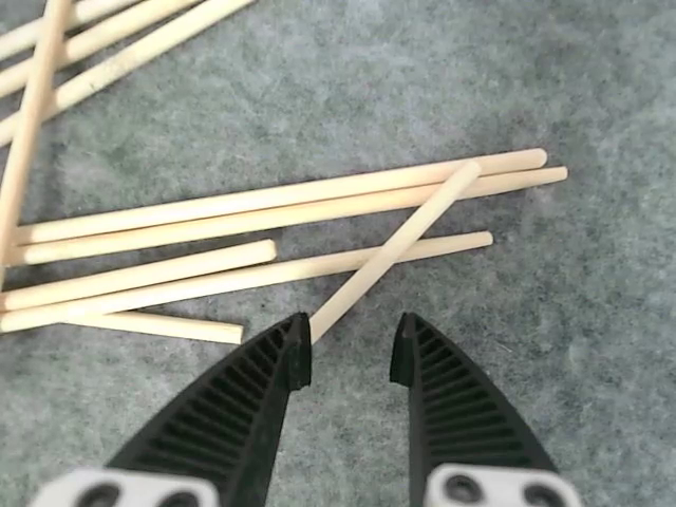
<question>What's the depth to the slanted chopstick near column 396, row 246?</question>
<answer>13 centimetres</answer>
<question>What's the camera depth reading for the spot at pixel column 284, row 278?</question>
<answer>14 centimetres</answer>
<question>What's the distance from my viewpoint to the spot at pixel column 285, row 35?</question>
<answer>14 centimetres</answer>
<question>is the spot at pixel column 256, row 39 further away than 30 centimetres from cam</question>
<answer>no</answer>
<question>Estimate the distance that separates the spot at pixel column 428, row 40 and the slanted chopstick near column 396, row 246.</question>
<answer>6 centimetres</answer>
